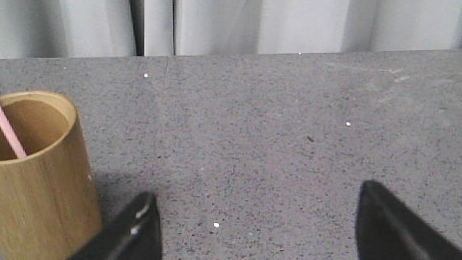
> Figure out whether the bamboo cylinder lies left or right of the hand.
A. left B. right
A.
> Still short of the bamboo cylinder after the jaws advance 0.3 m straight ahead?
A. Yes B. No
B.
